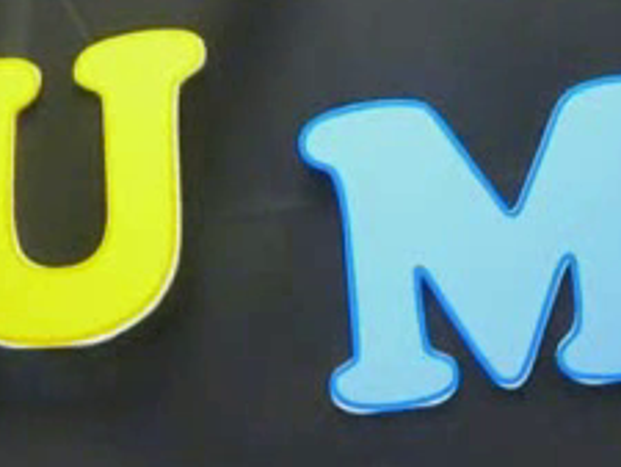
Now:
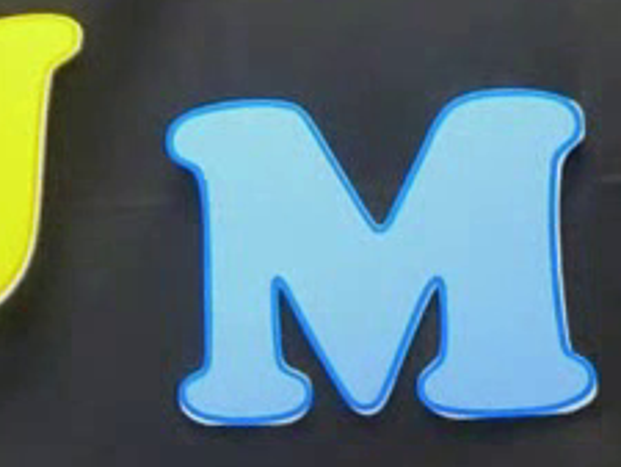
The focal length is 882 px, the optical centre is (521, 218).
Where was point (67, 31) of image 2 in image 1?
[189, 45]
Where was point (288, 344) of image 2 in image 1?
[433, 329]
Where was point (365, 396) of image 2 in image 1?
[509, 371]
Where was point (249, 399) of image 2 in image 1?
[400, 384]
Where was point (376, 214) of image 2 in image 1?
[507, 200]
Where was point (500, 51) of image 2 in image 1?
[605, 41]
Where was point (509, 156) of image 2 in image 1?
out of view
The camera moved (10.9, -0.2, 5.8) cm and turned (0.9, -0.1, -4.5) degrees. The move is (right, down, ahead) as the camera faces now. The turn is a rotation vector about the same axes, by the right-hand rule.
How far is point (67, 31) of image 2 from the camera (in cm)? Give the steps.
In image 1: (189, 45)
Lens distortion: too large to triangulate
Estimated depth ≈ 65.8 cm
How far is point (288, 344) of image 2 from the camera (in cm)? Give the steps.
In image 1: (433, 329)
Lens distortion: too large to triangulate
Estimated depth ≈ 70.5 cm
